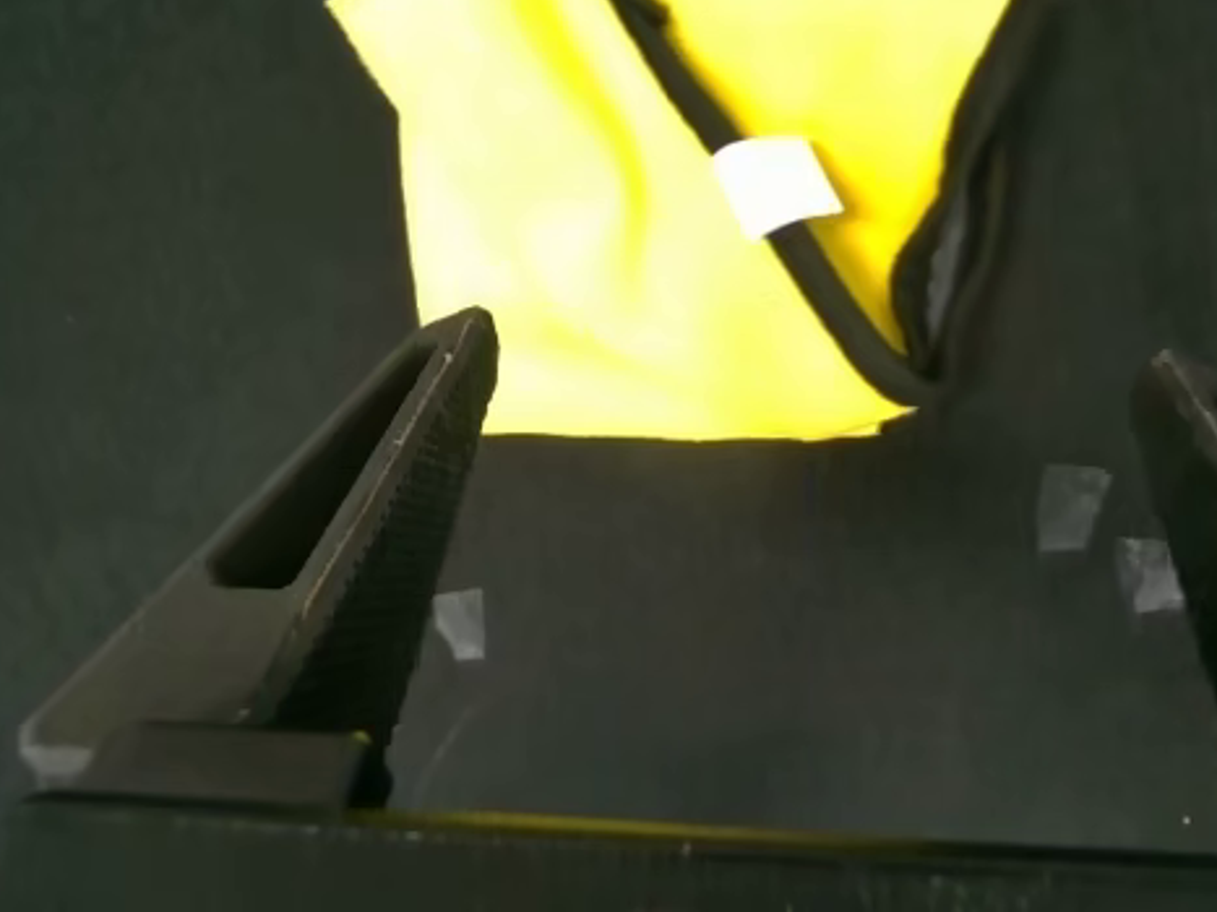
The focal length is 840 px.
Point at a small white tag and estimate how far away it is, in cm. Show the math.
Position in the image: (770, 173)
Endpoints: (728, 195), (820, 167)
Size in pixels = sqrt((820 - 728)**2 + (195 - 167)**2) = 96 px
True size ~ 2.3 cm
Depth = focal length * true size / size in pixels = 840 * 2.3 / 96 = 20.1 cm
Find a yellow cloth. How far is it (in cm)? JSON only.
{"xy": [574, 233], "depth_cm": 19.9}
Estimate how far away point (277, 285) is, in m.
0.258
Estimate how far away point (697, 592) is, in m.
0.276
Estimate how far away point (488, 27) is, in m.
0.176
